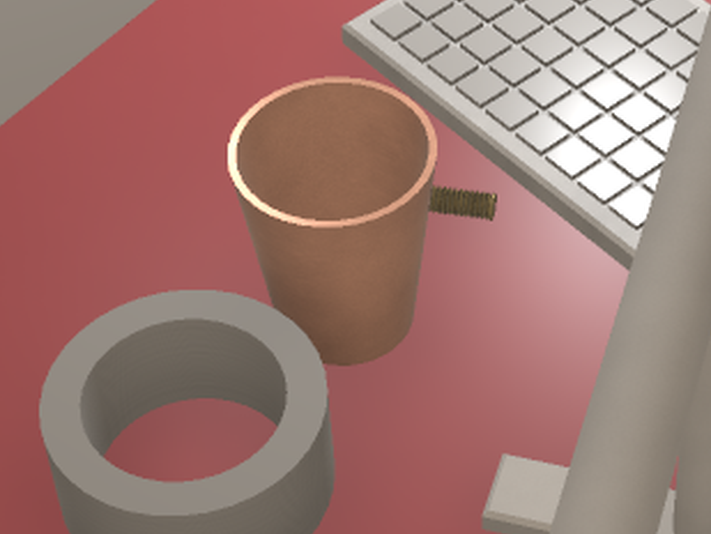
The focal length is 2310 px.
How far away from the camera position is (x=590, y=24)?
39.93 inches

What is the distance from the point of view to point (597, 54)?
1.001m

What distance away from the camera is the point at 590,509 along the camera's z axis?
1.683 feet

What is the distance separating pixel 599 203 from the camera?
37.27 inches

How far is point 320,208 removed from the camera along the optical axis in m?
0.926

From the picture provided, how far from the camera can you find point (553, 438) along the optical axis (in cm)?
88.5

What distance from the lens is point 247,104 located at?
3.333 feet

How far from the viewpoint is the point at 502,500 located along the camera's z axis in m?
0.852
